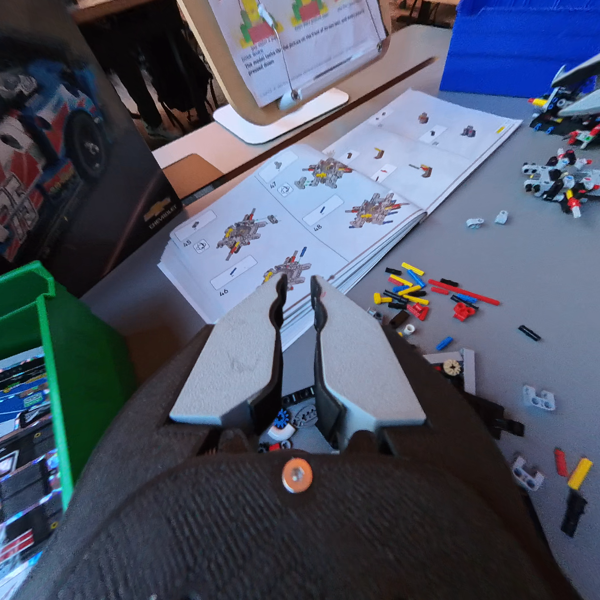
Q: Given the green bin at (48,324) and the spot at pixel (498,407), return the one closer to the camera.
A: The green bin at (48,324) is closer to the camera.
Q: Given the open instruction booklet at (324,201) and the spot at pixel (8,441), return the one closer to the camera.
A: The spot at pixel (8,441) is closer to the camera.
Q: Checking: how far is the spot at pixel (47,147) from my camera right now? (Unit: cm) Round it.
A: I'd say 22 centimetres.
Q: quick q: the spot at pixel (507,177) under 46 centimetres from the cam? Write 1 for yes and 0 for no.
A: 1
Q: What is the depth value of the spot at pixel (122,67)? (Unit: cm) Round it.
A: About 143 centimetres.
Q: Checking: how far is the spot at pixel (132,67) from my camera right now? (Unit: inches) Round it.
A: Its depth is about 57 inches.
